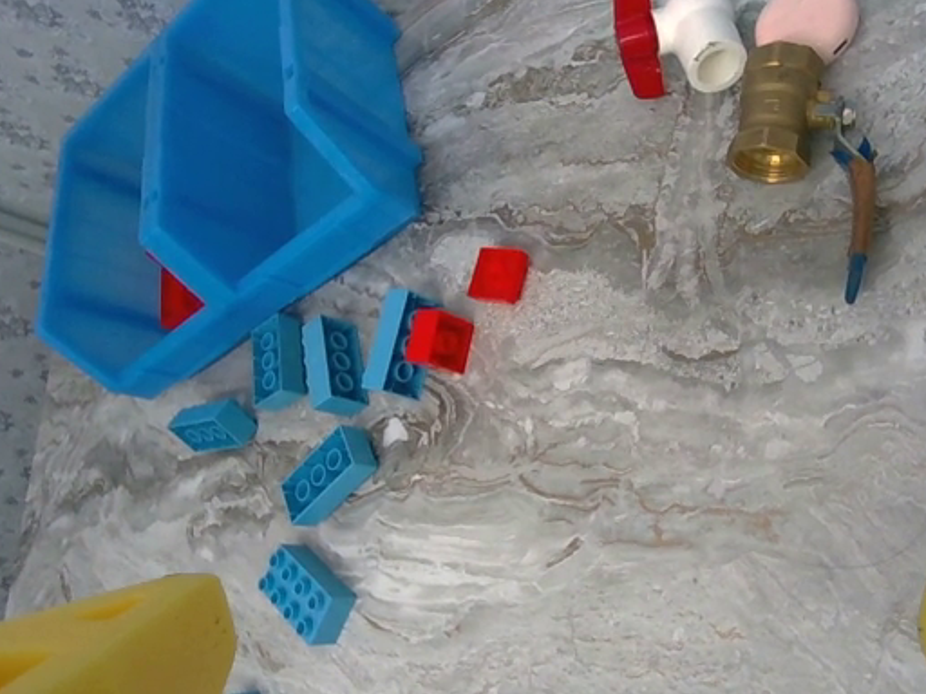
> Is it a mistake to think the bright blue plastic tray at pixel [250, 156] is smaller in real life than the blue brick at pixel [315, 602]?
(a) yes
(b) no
(a) yes
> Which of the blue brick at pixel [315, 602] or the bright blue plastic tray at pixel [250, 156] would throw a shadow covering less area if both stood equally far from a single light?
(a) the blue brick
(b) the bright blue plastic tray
(a) the blue brick
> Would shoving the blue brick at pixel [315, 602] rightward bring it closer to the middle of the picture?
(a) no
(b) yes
(b) yes
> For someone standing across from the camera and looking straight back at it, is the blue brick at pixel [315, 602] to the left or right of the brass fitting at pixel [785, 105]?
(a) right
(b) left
(a) right
